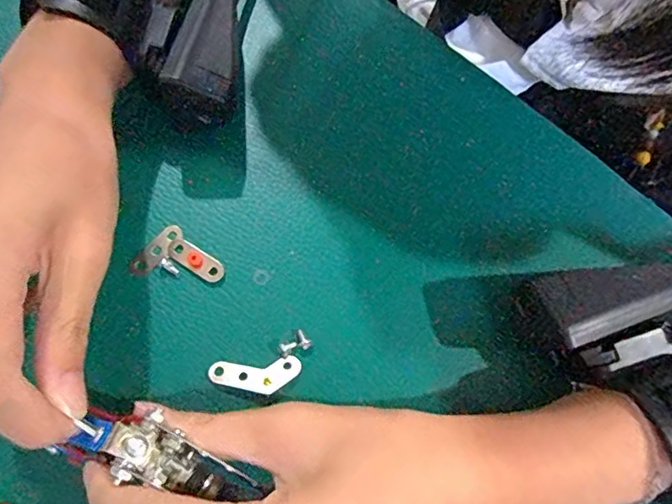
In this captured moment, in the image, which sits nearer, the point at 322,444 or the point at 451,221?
the point at 322,444

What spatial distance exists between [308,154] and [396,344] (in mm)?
108

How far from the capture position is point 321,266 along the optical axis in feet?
0.87

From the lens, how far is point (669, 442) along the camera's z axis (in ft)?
0.62

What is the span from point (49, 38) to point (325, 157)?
0.450 ft

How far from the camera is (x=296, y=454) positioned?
17.7 centimetres

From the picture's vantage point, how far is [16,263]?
0.16m

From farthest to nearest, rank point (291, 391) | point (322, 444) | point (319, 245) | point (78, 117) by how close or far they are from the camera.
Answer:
point (319, 245)
point (291, 391)
point (78, 117)
point (322, 444)

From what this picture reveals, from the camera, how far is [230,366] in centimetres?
24.0

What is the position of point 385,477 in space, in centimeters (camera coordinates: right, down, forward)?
(1.5, 6.9, 16.9)

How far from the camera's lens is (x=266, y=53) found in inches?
11.48

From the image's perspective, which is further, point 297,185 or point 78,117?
point 297,185

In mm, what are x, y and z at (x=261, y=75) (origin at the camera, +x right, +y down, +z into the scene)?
(-39, -92, 288)

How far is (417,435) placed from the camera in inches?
7.29

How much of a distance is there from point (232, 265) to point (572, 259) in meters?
0.16

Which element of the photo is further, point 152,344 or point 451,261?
point 451,261

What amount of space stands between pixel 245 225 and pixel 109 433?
0.12 meters

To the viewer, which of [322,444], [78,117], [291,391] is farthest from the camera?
[291,391]

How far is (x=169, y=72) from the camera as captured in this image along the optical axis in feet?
0.76

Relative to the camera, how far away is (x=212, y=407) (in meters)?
0.23

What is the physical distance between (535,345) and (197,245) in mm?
158

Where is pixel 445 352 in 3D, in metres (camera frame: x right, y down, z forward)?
(0.049, 0.045, 0.250)

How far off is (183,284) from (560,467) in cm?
16.9
